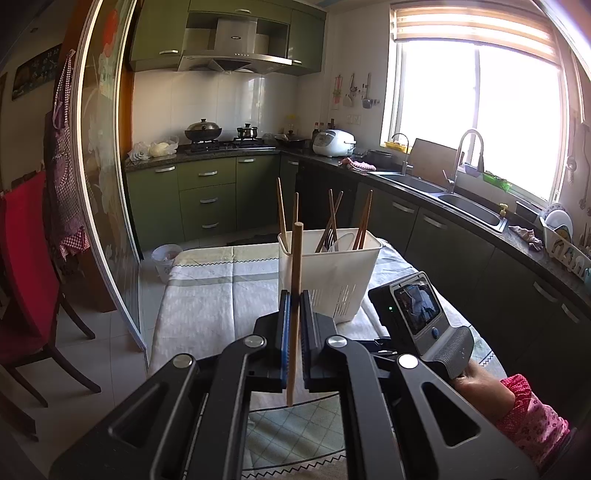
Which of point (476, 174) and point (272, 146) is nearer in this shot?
point (476, 174)

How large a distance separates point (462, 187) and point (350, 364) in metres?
1.54

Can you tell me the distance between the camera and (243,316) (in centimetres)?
37.8

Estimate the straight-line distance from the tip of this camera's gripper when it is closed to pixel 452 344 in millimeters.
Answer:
166

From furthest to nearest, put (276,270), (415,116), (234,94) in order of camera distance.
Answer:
(234,94) → (415,116) → (276,270)

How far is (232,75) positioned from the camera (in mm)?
1717

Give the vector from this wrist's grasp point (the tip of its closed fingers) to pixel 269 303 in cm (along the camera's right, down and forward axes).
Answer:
(-4.5, 8.0, 28.2)

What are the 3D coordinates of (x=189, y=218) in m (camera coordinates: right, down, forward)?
(-0.828, -0.186, 1.679)

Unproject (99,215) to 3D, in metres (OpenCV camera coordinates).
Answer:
(-0.838, -0.115, 0.711)

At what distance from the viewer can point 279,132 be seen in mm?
2274

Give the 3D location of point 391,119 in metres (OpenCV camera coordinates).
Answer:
(0.793, -0.991, 1.531)

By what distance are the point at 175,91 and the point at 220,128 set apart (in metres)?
0.64

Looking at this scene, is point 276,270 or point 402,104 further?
point 402,104

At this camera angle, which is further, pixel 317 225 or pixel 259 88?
pixel 259 88

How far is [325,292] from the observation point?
0.32 metres

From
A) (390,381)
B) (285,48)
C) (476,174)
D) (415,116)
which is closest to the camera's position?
(390,381)

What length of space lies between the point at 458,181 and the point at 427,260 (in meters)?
0.67

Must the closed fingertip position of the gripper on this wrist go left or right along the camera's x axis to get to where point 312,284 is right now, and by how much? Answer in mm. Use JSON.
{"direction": "right", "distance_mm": 26}

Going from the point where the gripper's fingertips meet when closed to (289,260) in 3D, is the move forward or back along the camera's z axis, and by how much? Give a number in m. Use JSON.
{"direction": "forward", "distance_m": 0.148}

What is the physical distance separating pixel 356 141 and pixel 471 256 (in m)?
1.42

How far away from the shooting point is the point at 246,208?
1921 millimetres

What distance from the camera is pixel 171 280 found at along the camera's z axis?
1.426 ft

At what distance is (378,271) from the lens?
1.717 ft

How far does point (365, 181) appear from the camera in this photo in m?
1.15

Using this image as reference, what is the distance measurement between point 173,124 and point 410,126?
6.672 feet

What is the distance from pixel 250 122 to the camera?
6.761 ft

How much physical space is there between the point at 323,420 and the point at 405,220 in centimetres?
97.9
